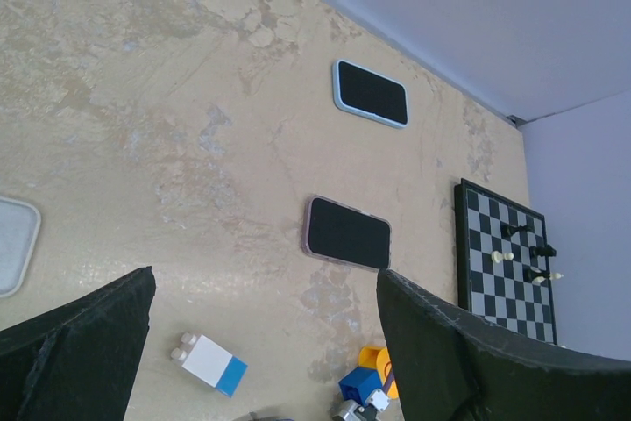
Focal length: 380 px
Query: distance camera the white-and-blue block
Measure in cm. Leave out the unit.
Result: 34
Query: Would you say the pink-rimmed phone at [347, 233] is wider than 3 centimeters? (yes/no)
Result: Yes.
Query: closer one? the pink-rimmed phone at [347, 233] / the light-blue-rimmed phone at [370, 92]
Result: pink-rimmed phone
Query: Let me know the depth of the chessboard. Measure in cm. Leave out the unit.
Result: 64
